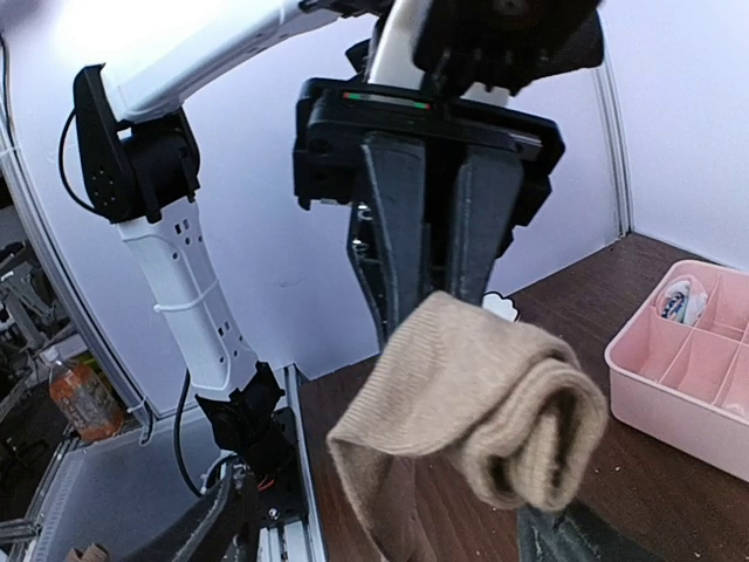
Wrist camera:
Prompt: does the tan-brown ribbed sock @ (485, 391) fall within 23 mm of gripper tips
(Y/N)
Response: N

Prompt: Should the jaws be shifted right to match up with the pink tray @ (680, 377)? (Y/N)
Response: Y

Prompt: How far in front of the end effector tip, along its axis, is the pink tray @ (680, 377)? No need to be exact.
Response: About 209 mm

